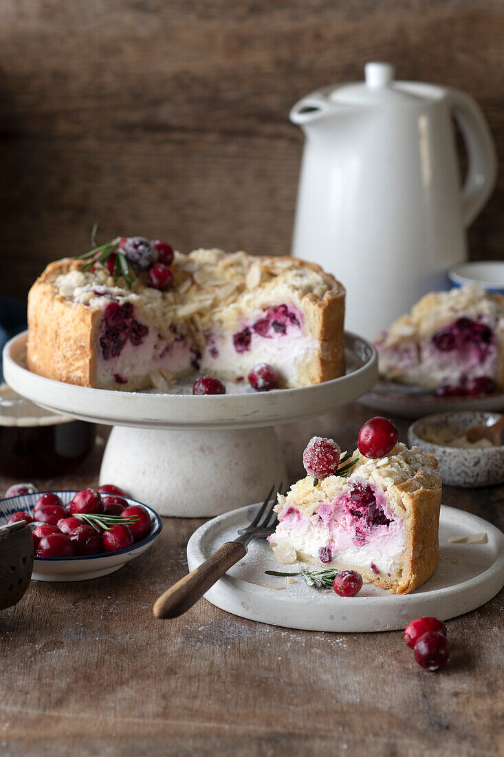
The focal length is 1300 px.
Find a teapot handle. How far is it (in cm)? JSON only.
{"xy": [475, 154], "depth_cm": 99.7}
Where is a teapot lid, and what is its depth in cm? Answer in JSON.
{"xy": [382, 89], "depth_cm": 95.0}
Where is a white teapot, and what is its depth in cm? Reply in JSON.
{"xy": [388, 190], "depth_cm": 94.9}
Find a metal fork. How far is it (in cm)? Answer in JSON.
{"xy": [216, 564], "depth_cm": 64.3}
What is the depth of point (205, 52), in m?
1.05
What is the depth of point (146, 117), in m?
1.06
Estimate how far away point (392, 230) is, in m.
0.95
